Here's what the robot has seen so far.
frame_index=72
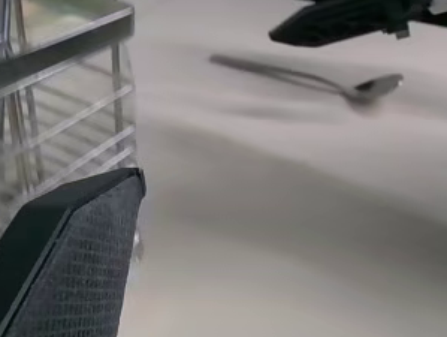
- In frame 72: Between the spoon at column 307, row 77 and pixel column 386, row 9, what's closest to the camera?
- I'd say pixel column 386, row 9.
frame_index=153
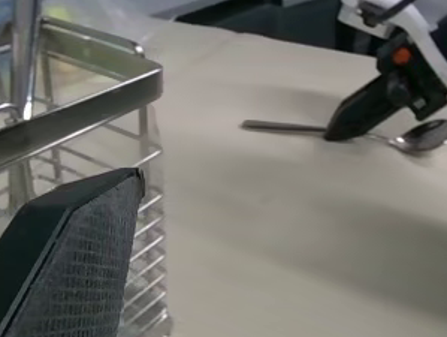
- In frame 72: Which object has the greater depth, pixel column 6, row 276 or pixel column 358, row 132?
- Pixel column 358, row 132 is further.
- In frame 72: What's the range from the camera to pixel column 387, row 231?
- I'd say 34.4 centimeters.
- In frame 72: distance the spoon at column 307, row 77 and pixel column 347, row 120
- About 7.8 centimeters apart.
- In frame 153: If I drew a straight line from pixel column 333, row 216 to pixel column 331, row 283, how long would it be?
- Estimated: 6.8 centimeters.
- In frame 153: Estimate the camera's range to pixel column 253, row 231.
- About 36.9 centimeters from the camera.
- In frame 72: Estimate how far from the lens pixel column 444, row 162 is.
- Close to 41.0 centimeters.
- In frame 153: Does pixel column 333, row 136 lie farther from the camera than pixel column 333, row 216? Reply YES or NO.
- YES
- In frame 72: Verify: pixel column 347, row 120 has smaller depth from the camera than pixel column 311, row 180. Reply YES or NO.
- NO
